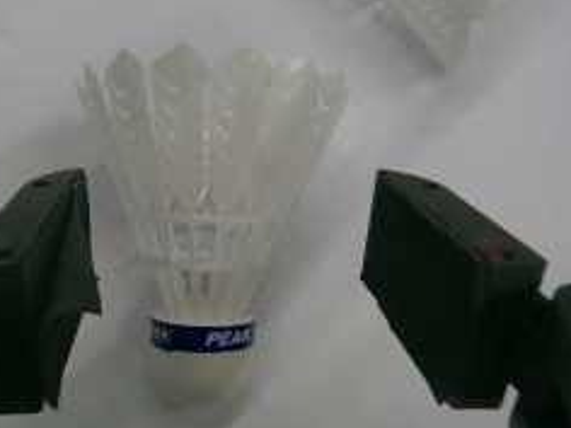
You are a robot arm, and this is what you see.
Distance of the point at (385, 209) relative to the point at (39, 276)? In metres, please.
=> 0.069 m
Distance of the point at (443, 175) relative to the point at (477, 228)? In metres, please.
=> 0.190 m
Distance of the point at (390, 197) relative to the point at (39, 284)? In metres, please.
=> 0.070 m
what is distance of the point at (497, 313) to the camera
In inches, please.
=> 3.4 in
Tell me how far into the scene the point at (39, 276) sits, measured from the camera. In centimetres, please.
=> 8.1 cm
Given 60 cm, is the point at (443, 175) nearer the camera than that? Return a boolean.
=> true
